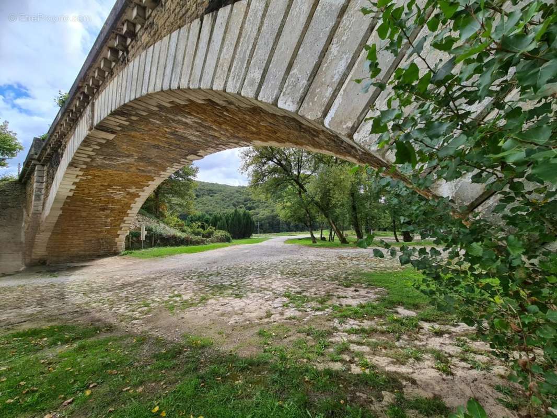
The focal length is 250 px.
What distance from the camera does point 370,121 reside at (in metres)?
1.57

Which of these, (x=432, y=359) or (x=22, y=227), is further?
(x=22, y=227)

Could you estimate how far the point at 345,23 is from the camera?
1.70 m

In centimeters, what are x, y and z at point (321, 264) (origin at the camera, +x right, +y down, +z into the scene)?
(162, 209, 932)

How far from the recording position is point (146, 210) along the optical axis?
2398cm

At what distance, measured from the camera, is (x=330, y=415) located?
1864mm

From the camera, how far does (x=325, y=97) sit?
5.83ft

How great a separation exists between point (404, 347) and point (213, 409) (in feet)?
6.90

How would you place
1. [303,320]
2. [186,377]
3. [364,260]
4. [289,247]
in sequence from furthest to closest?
[289,247] → [364,260] → [303,320] → [186,377]

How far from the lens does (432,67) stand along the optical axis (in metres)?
1.39

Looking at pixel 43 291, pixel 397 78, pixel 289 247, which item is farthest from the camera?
pixel 289 247

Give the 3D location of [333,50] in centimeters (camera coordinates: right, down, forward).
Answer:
(39, -112, 176)

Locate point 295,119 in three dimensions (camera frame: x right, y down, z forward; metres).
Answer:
(0.21, -1.12, 3.11)

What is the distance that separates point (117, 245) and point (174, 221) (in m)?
13.2

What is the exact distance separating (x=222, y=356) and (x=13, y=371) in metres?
2.14

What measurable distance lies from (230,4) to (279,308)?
4.24 metres

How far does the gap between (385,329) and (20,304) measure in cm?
708

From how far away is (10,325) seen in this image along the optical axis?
396cm

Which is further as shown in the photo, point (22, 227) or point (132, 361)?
point (22, 227)

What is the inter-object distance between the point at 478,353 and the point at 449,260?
2.18 m

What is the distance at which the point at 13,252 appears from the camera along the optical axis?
11.0m

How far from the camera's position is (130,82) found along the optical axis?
447 cm

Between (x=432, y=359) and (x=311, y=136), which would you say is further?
(x=311, y=136)
